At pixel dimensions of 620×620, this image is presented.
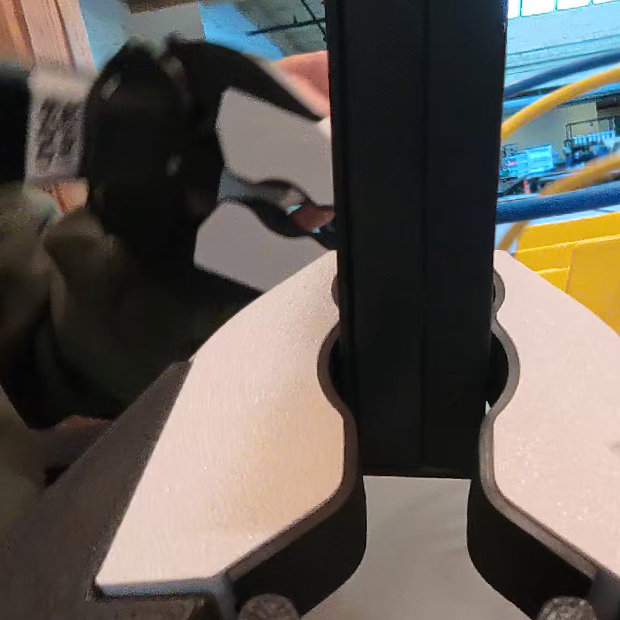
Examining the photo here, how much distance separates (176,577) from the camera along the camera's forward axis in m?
0.068

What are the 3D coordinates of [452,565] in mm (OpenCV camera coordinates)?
(63, 109, 244)

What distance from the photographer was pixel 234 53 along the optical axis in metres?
0.199

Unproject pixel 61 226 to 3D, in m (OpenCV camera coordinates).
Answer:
(-0.153, -0.054, 0.410)

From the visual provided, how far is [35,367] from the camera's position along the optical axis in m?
0.436

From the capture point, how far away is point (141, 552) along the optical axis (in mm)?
71

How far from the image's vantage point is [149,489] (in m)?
0.078

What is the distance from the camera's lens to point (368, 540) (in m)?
0.280

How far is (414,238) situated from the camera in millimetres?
83

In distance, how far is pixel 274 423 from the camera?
3.35 inches

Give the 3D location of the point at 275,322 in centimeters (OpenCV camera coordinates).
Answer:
(-0.5, 0.2, 10.6)

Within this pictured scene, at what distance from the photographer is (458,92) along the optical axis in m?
0.075
